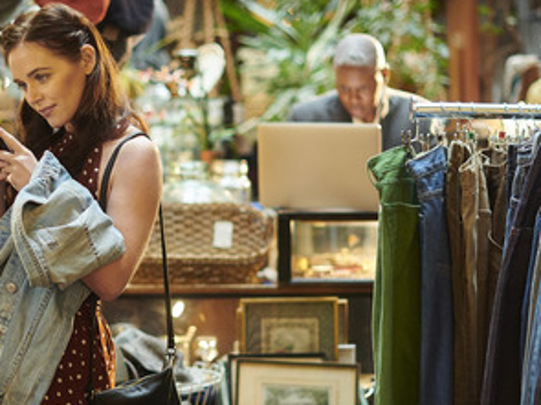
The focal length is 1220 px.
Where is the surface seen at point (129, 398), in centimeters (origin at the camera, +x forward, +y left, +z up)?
(252, 29, -41)

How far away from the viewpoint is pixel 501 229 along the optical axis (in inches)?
104

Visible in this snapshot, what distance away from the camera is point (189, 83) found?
17.3 feet

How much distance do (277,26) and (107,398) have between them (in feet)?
18.3

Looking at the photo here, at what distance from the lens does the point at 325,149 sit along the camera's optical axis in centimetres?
376

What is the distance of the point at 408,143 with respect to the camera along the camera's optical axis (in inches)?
110

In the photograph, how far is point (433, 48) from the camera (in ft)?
24.5

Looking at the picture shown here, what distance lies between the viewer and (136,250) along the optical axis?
2544 millimetres

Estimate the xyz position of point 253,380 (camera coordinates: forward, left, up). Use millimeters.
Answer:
(3473, 47, -509)

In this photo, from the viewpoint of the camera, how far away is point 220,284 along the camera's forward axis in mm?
3936

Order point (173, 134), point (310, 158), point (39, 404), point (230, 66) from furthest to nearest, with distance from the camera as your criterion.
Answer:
point (230, 66)
point (173, 134)
point (310, 158)
point (39, 404)

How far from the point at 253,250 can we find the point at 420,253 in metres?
1.29

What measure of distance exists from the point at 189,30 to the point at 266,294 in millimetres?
5275

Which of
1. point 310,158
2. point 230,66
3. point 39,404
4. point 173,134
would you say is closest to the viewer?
point 39,404

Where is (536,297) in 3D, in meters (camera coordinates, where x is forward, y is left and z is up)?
(2.35, -0.51, -0.18)

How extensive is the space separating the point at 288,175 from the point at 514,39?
6.52 meters

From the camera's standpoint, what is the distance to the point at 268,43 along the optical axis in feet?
25.8

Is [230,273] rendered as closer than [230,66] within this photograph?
Yes

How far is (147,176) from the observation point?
2596mm

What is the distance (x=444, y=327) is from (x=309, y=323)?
1.25m

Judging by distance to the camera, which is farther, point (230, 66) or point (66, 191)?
point (230, 66)

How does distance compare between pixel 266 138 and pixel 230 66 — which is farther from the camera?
pixel 230 66

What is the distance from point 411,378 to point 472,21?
7643 mm
